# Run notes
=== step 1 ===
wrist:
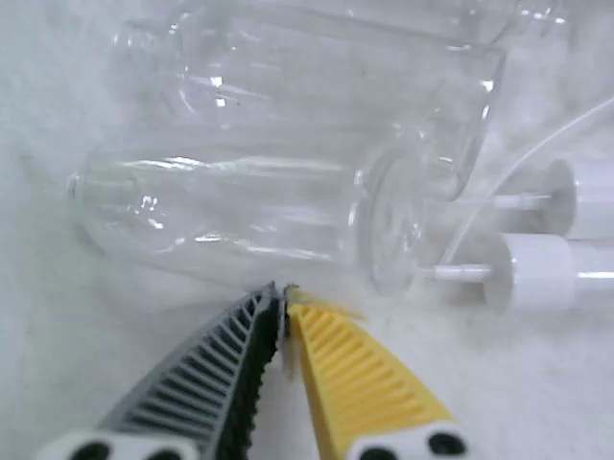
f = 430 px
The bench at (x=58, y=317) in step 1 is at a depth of 16.0cm.
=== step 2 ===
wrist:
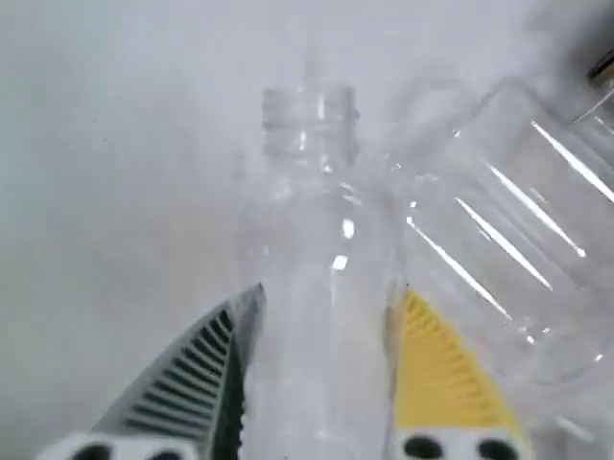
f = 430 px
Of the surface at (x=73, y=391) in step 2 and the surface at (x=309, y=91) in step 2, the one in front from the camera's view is the surface at (x=73, y=391) in step 2.
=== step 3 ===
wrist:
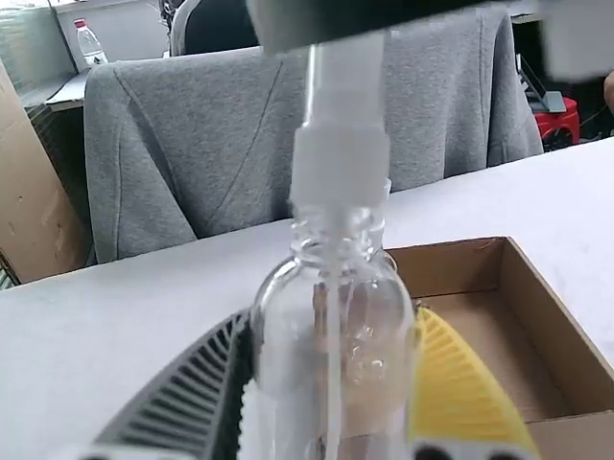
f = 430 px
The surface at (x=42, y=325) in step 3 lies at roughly 46.0cm from the camera.
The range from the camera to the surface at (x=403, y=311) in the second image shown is 11.7cm.
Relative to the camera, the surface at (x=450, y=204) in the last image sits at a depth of 54.5cm.
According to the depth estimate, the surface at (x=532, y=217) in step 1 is 14.4cm from the camera.
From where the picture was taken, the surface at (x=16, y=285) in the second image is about 19.9cm away.
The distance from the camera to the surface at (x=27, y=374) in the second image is 19.2cm.
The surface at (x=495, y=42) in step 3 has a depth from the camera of 54.1cm.
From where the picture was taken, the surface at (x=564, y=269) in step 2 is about 20.5cm away.
